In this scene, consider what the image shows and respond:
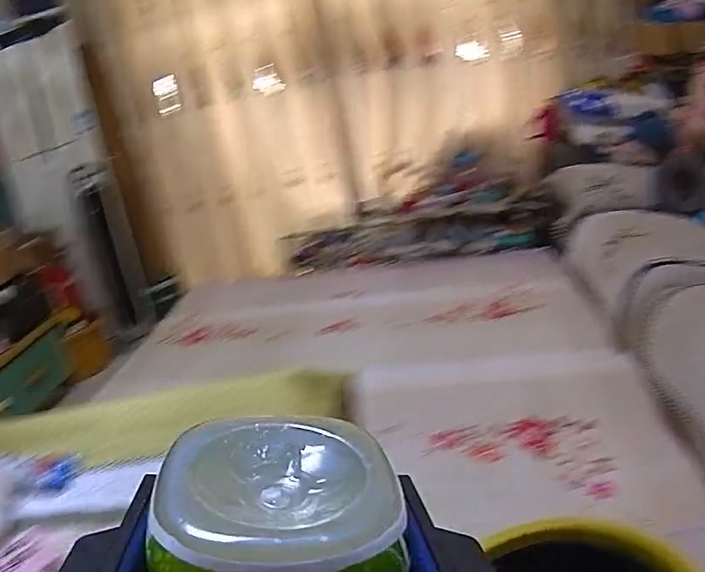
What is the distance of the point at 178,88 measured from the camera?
2645 mm

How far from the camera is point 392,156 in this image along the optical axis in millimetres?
2768

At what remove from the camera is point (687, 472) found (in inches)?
36.55

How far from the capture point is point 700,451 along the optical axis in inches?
34.83

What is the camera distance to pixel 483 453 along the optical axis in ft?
3.713

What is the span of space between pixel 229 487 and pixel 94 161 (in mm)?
2737

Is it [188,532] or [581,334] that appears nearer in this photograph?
[188,532]

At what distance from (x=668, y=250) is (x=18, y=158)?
2.780 meters

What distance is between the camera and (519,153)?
8.524 feet

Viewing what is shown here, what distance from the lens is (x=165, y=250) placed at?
9.558 feet

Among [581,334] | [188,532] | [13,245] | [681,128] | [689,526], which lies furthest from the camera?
[13,245]

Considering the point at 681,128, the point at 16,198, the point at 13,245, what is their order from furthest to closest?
the point at 16,198 > the point at 13,245 > the point at 681,128

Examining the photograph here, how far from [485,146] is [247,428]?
275.7cm

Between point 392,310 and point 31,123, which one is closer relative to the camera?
point 392,310

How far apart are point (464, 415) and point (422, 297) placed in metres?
0.802

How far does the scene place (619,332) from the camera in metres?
1.429

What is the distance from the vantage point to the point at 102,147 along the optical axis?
249.9 cm

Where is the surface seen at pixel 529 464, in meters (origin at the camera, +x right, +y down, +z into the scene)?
(0.399, 0.376, 1.069)

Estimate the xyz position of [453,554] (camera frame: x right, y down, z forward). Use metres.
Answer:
(0.019, 0.046, 0.083)

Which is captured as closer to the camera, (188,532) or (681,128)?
(188,532)

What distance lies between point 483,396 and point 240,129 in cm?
202.8

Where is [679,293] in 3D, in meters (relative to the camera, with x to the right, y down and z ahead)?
(0.804, -0.010, 1.115)

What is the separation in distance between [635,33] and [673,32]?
28.6 centimetres
